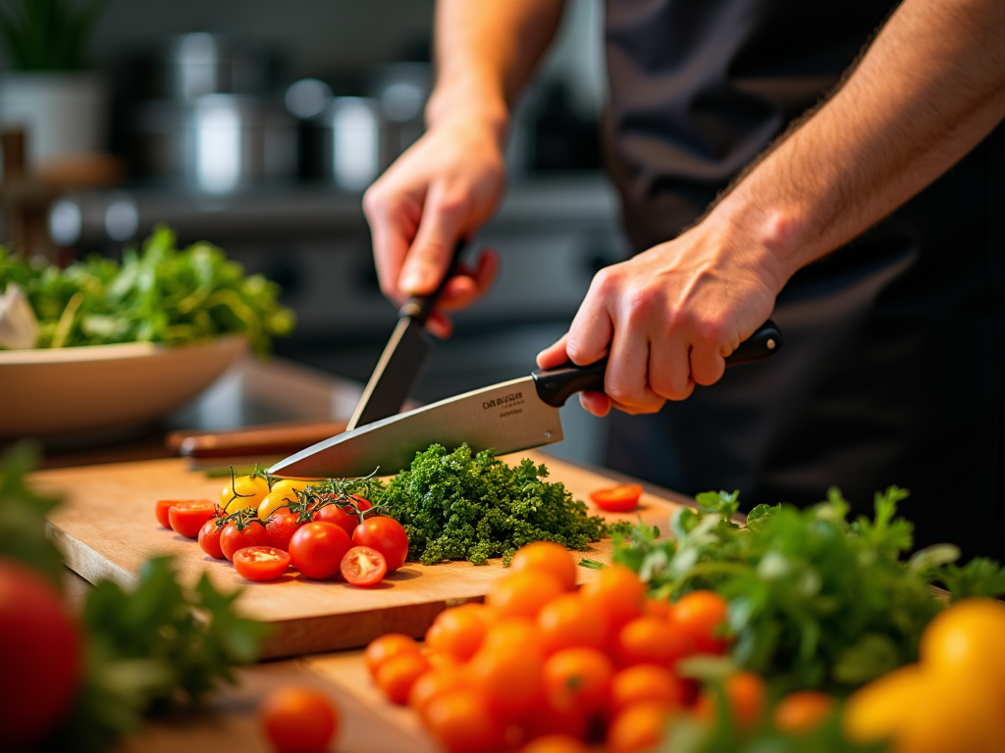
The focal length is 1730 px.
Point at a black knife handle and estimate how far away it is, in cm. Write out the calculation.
Pixel: (594, 372)
Endpoints: (538, 387), (781, 339)
Size in pixels = √((781 − 538)² + (387 − 339)²) = 248 px
True size ≈ 14.4 cm
Depth = focal length × true size / size in pixels = 1730 × 14.4 / 248 = 100.5 cm
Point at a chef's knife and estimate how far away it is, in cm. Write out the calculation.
Pixel: (473, 422)
Endpoints: (268, 470), (779, 337)
Size in pixels = √((779 − 268)² + (470 − 337)²) = 528 px
True size ≈ 30.7 cm
Depth = focal length × true size / size in pixels = 1730 × 30.7 / 528 = 100.6 cm
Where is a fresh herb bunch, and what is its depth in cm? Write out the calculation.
Pixel: (482, 507)
Endpoints: (375, 495), (602, 519)
Size in pixels = √((602 − 375)² + (519 − 495)²) = 228 px
True size ≈ 12.4 cm
Depth = focal length × true size / size in pixels = 1730 × 12.4 / 228 = 94.1 cm
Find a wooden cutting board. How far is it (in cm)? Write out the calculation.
Pixel: (294, 598)
Endpoints: (53, 533), (661, 528)
Size in pixels = √((661 − 53)² + (533 − 528)²) = 608 px
True size ≈ 32.3 cm
Depth = focal length × true size / size in pixels = 1730 × 32.3 / 608 = 91.9 cm
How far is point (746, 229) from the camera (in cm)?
99.8
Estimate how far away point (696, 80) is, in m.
1.26
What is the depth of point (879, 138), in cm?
100.6
